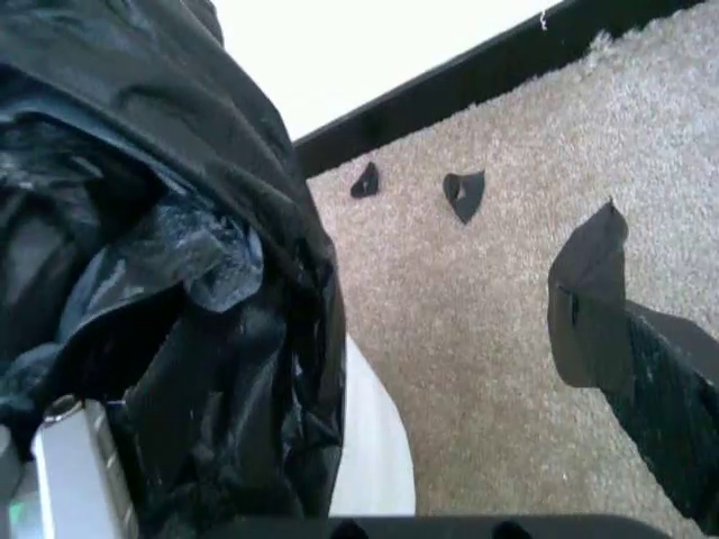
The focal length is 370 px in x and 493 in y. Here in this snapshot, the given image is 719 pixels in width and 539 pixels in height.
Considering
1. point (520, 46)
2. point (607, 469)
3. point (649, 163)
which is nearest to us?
point (607, 469)

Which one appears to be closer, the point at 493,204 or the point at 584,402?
the point at 584,402

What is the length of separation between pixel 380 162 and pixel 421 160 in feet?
0.210

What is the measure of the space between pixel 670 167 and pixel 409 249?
22.8cm

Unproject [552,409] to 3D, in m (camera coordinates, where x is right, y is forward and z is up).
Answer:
(0.141, 0.260, -0.075)

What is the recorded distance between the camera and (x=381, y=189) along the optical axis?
46.6 cm

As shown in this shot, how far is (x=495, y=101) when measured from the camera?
0.426m

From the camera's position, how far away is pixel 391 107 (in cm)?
46.6

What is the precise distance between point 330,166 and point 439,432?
0.345 m

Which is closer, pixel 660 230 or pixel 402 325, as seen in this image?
pixel 660 230

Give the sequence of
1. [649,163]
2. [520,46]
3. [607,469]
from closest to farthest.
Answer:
[607,469] → [649,163] → [520,46]

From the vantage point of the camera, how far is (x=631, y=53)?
1.163 ft

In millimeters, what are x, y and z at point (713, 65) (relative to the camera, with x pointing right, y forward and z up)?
(305, 307, 131)

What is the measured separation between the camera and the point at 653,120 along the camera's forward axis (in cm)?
31.5

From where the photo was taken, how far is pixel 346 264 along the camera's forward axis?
17.38 inches

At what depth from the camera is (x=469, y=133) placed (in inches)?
16.86

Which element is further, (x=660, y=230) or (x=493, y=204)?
(x=493, y=204)

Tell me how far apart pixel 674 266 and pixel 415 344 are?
20.1cm

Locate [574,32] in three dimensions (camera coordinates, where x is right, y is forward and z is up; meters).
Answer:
(0.227, 0.373, 0.186)

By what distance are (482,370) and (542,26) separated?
0.280m

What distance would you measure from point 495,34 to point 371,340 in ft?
0.928

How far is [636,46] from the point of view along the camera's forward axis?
355 millimetres

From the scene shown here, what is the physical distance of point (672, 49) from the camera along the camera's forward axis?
0.334m
